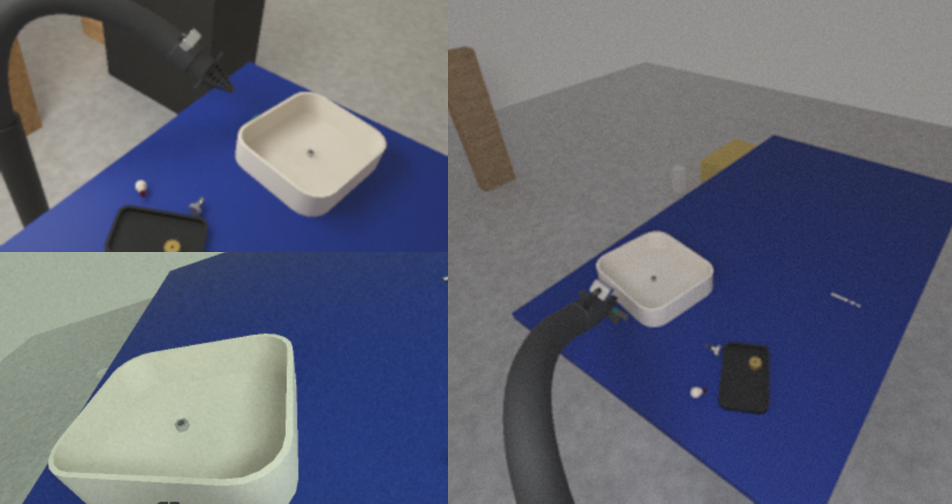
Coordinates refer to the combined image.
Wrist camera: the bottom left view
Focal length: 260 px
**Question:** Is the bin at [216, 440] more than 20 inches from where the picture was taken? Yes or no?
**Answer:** No.

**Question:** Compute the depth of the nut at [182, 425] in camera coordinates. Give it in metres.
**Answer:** 0.385

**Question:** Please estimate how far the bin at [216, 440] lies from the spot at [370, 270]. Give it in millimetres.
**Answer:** 602

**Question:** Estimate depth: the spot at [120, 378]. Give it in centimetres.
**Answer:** 47.0

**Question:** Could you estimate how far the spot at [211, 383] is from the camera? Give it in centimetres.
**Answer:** 47.5

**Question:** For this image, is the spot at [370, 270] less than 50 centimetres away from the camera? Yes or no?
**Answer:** No.

